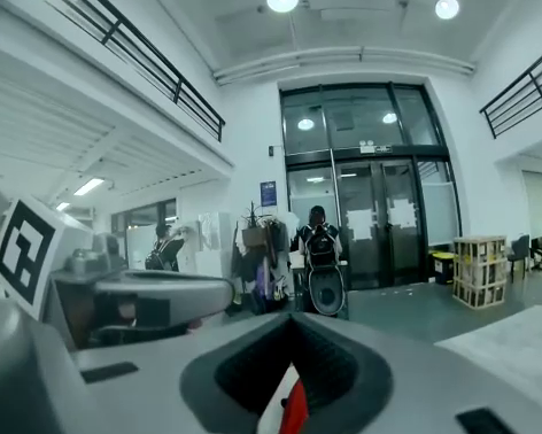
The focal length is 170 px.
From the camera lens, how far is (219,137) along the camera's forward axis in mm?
3257

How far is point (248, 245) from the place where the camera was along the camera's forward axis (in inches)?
97.47

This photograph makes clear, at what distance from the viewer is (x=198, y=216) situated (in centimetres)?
330.3

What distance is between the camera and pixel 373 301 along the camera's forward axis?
2.18 meters

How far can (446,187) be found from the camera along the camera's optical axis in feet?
8.06

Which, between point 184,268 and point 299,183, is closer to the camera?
point 184,268

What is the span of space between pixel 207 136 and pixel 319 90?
2.68 m

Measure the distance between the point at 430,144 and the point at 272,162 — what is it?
3307mm

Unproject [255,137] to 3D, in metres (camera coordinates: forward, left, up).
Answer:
(3.199, 0.313, 1.527)

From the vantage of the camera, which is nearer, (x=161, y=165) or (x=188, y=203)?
(x=161, y=165)

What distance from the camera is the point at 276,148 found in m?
3.09

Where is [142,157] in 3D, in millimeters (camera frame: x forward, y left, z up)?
(2487, 2094, 977)

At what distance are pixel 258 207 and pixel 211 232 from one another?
91.1 cm

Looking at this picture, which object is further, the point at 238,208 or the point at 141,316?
the point at 238,208

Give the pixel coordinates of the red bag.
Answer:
[286,428]

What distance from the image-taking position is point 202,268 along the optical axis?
2.75 meters

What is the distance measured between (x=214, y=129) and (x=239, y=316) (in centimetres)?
329.3

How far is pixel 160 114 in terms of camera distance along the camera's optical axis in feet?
5.61
